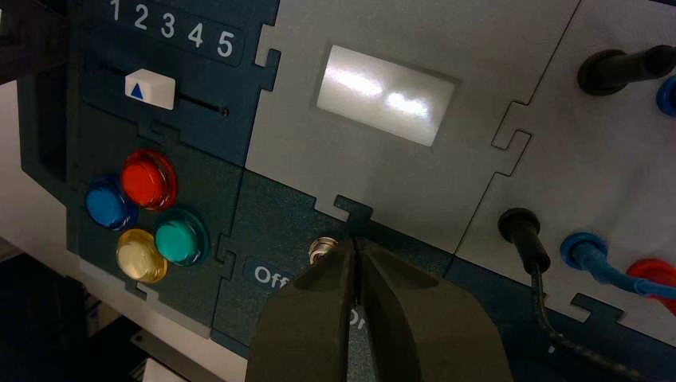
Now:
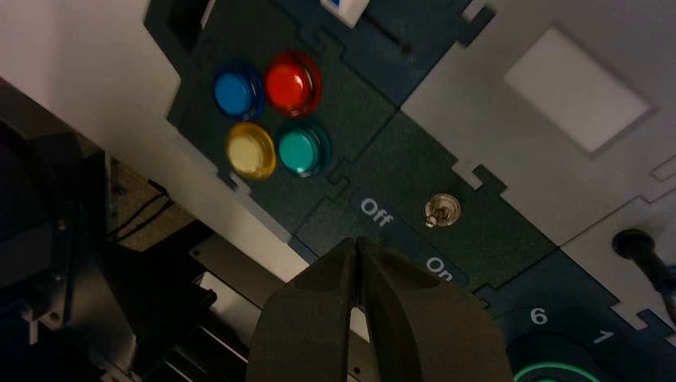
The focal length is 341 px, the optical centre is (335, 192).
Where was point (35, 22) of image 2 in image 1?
out of view
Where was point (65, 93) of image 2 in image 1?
out of view
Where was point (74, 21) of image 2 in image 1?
out of view
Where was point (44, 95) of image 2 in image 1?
out of view
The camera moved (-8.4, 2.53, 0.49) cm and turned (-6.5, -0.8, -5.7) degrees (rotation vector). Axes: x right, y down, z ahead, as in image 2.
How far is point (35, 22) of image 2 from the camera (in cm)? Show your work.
Same point in image 1: out of view, so can't triangulate
Depth ≈ 33.6 cm
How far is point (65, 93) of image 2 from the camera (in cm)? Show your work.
Same point in image 1: out of view, so can't triangulate
Depth ≈ 35.0 cm
